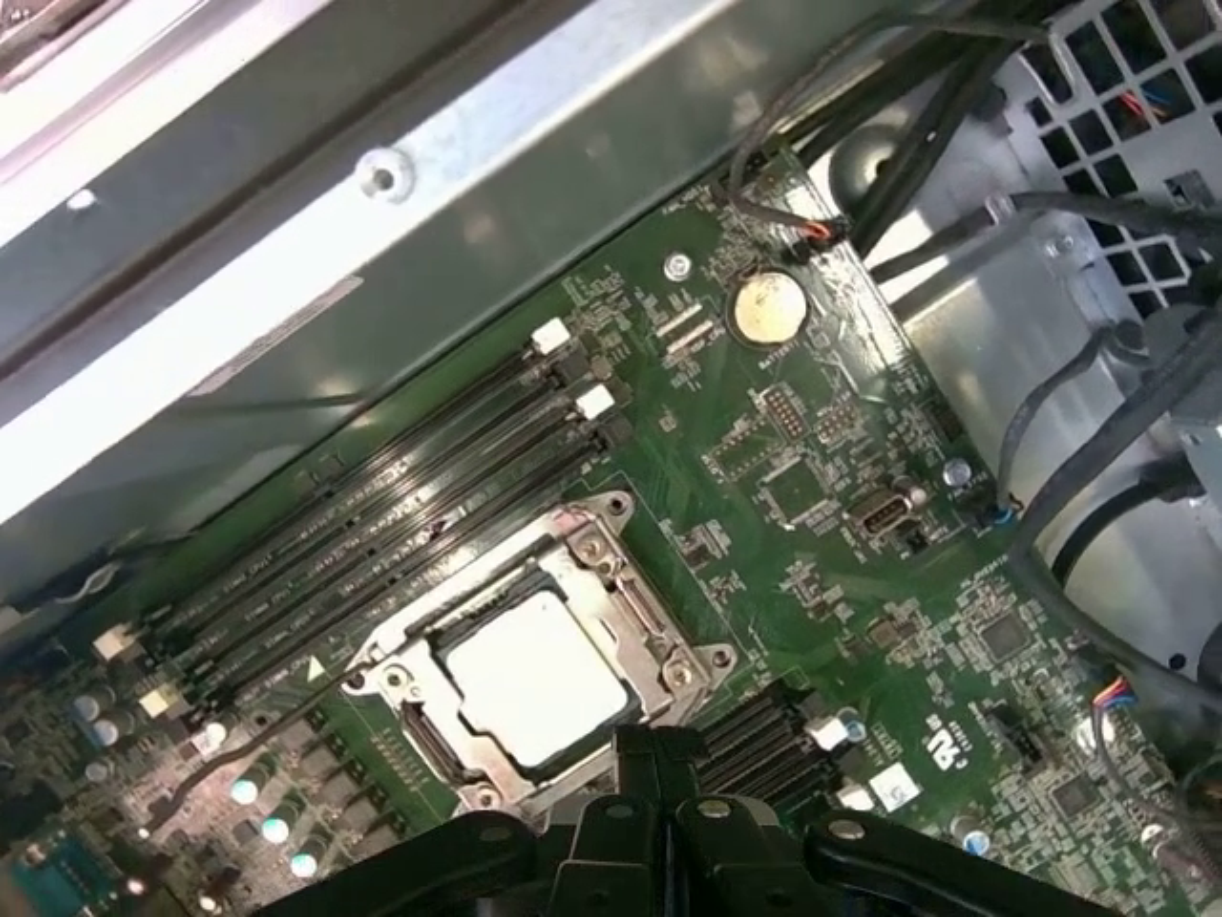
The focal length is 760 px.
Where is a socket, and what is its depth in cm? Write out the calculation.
Pixel: (539, 661)
Edge pixels: (416, 746), (652, 589)
Size in pixels = sqrt((652 - 416)**2 + (746 - 589)**2) = 283 px
Actual size ~ 8.6 cm
Depth = focal length * actual size / size in pixels = 760 * 8.6 / 283 = 23.1 cm
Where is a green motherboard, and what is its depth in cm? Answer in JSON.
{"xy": [821, 518], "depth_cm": 22.5}
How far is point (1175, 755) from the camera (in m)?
0.244
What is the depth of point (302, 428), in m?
0.191
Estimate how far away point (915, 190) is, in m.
0.222
